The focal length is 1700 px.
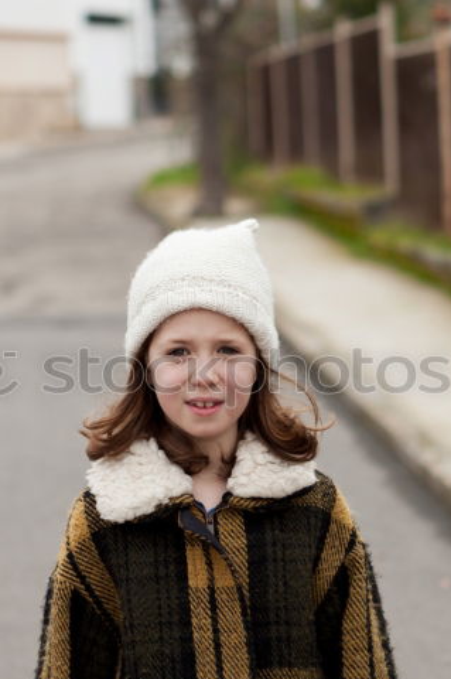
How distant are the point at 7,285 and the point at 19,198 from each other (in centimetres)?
882

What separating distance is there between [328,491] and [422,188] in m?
14.1

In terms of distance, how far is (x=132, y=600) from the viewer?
239 cm

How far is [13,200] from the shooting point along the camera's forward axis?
2471 centimetres

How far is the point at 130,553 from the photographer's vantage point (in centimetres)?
241

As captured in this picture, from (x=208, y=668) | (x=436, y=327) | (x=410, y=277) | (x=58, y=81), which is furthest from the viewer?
(x=58, y=81)

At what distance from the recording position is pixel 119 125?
165 feet

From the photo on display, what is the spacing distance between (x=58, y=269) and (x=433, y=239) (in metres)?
4.00

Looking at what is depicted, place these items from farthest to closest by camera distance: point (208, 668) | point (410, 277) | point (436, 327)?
point (410, 277) > point (436, 327) > point (208, 668)

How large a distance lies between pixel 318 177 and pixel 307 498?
62.5ft

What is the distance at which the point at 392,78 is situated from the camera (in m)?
17.4

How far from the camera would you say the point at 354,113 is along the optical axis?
19.6m

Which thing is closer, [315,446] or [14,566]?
[315,446]

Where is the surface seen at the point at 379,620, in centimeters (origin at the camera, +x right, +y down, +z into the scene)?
(23, 41, 248)

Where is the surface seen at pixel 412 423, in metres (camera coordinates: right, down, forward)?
(0.97, 0.44, 8.84)

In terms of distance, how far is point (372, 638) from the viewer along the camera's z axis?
96.4 inches

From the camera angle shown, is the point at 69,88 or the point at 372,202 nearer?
the point at 372,202

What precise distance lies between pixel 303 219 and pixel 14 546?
13.7 m

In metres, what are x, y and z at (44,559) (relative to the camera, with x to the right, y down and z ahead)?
(-0.74, 0.89, 6.90)

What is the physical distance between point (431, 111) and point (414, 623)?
410 inches

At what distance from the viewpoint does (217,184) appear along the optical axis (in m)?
21.6

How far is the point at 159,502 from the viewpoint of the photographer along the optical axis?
2393 mm

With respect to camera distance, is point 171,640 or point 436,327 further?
point 436,327
